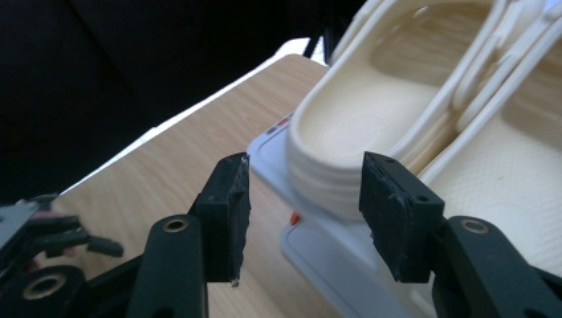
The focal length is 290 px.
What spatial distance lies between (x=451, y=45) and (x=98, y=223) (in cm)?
49.6

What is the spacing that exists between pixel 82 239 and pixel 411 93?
370 mm

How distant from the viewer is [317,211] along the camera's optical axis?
185mm

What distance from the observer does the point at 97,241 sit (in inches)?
12.96

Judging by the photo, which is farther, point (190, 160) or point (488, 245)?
point (190, 160)

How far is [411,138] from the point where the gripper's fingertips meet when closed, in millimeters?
81

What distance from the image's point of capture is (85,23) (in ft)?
3.01

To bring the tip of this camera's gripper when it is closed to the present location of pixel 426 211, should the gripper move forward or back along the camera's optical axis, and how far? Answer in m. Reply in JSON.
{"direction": "back", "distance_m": 0.042}

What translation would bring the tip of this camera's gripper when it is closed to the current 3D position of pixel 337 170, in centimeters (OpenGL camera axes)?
(2.2, 0.0, -4.4)

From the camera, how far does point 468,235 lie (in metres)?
0.07

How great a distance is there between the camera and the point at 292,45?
62.10 inches

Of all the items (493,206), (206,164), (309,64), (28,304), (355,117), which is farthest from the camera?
(309,64)

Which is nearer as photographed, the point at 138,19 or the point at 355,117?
the point at 355,117

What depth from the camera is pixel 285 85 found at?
1.882 ft

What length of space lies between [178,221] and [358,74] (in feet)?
0.65

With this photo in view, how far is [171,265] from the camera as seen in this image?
0.186 feet

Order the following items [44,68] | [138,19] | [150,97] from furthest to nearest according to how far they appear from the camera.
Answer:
[150,97] > [138,19] > [44,68]

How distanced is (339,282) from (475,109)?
9.00 inches

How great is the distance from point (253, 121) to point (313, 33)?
123.2 centimetres

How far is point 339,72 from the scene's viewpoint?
21.3 centimetres

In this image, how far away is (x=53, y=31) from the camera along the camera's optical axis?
0.88m

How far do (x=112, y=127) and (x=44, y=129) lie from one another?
0.681 ft

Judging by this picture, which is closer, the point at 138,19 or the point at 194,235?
the point at 194,235

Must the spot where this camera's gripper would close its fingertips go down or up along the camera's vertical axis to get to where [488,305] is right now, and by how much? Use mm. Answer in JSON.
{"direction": "down", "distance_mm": 19}

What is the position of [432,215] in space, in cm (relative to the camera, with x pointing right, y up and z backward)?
(3.8, -1.4, -7.1)

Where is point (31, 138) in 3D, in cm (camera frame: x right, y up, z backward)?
(-83.1, 6.7, -95.3)

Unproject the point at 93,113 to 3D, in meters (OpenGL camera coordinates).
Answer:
(-0.687, 0.167, -1.050)
